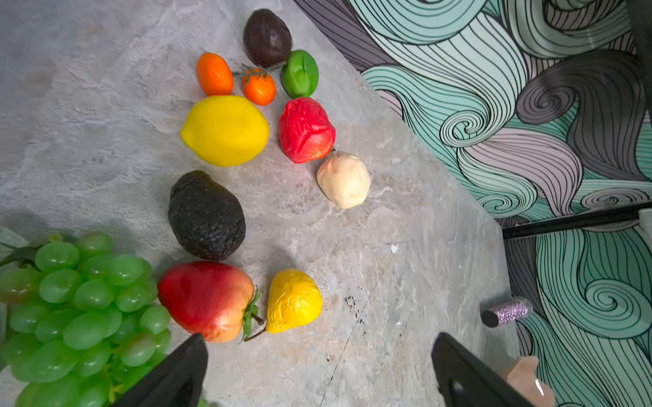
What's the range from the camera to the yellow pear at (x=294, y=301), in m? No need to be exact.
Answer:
0.22m
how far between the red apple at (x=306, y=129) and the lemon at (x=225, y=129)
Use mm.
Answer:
96mm
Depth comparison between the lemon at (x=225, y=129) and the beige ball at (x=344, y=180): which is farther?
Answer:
the beige ball
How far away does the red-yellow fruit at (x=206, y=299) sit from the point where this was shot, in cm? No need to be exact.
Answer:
18cm
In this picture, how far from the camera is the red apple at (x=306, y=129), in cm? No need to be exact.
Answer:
28cm
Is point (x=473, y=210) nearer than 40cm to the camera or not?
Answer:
nope
